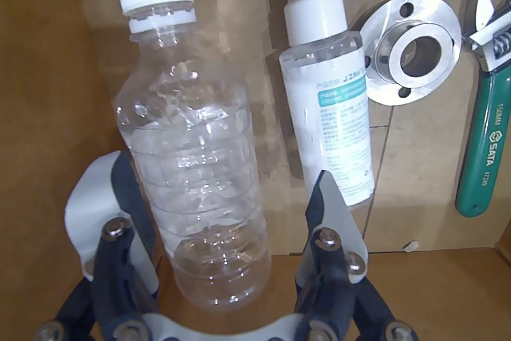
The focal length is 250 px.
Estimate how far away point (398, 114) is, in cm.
15.5
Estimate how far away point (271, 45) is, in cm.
13.9
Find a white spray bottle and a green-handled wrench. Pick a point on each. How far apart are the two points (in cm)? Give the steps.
White spray bottle: at (323, 61), depth ≈ 11.2 cm
Green-handled wrench: at (494, 49), depth ≈ 12.2 cm
Offset in the image plane ≈ 10.2 cm
Depth offset = 12.2 - 11.2 = 1.0 cm
Total distance = √(offset in the image plane² + depth offset²) = √(10.2² + 1.0²) = 10.2 cm
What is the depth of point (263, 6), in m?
0.13
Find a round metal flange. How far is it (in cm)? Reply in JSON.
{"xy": [412, 36], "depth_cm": 11.4}
